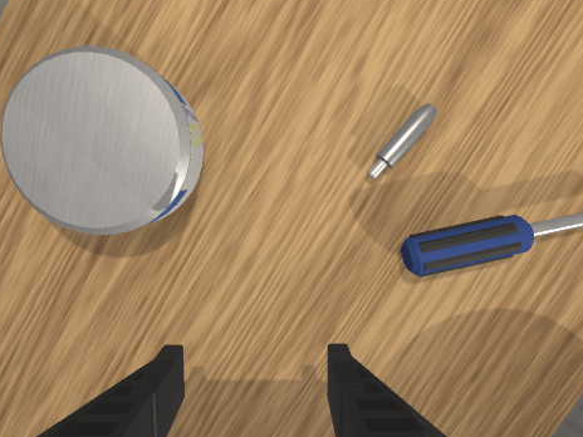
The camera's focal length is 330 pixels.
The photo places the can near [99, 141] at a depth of 0.14 m.
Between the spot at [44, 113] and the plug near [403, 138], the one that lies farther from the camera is the plug near [403, 138].
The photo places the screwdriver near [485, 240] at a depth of 0.17 m.
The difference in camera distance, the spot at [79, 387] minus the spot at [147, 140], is 0.05 m.
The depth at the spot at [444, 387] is 0.21 m.
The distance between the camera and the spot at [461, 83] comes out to 0.18 m.
